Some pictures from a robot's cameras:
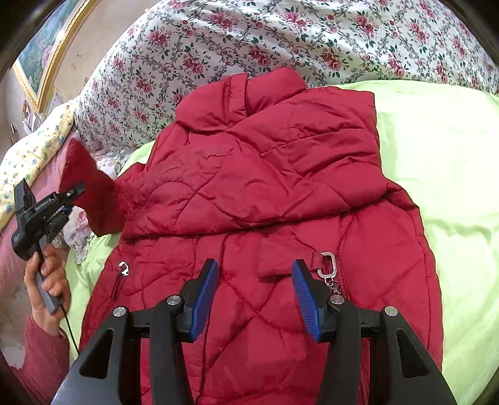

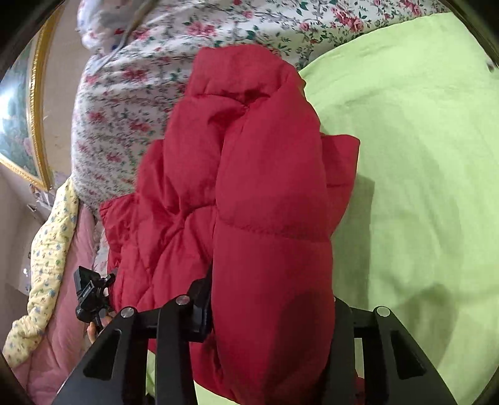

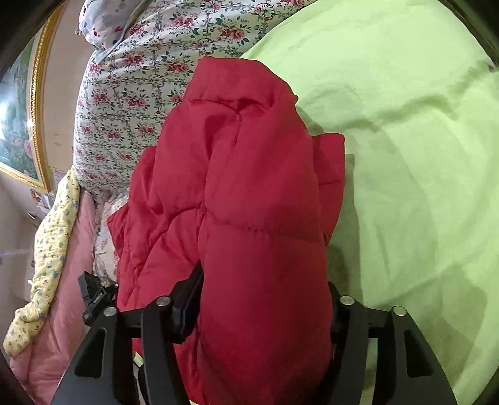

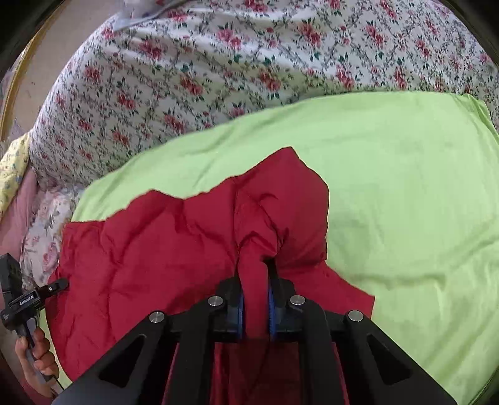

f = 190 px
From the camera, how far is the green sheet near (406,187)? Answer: 7.3 inches
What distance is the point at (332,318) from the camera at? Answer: 2.7 inches
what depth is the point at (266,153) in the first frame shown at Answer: 9.2 inches
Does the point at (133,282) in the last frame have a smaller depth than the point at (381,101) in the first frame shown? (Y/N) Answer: Y
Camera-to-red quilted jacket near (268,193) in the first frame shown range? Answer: 8.2 inches
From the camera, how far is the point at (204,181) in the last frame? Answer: 12.2 inches
